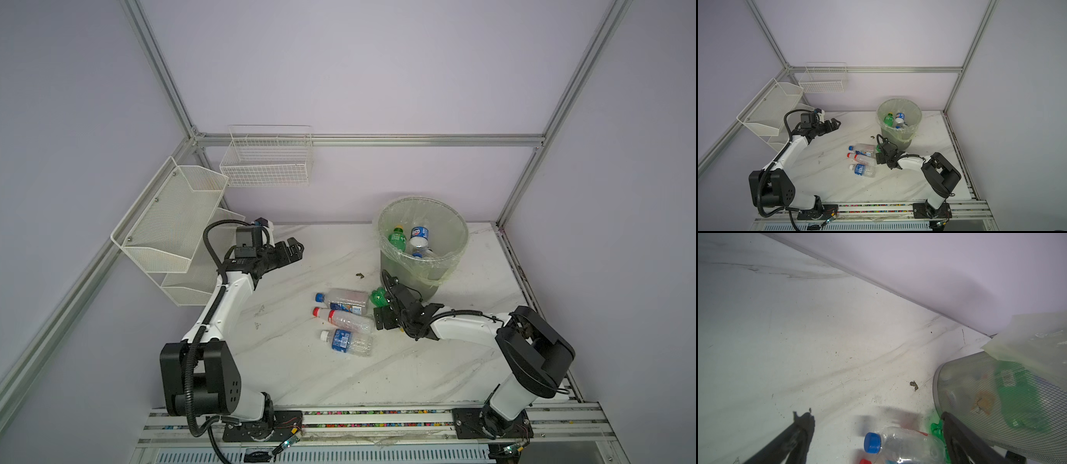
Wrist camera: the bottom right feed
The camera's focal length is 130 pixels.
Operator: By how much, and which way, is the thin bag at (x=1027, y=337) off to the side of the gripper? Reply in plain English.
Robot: In the left-right direction, the thin bag at (x=1027, y=337) is displaced from the claw by 25.8cm to the right.
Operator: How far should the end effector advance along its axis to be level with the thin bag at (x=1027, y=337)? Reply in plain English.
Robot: Counting only the direction the gripper points, the thin bag at (x=1027, y=337) is ahead of the jaw tips by 14.5cm.
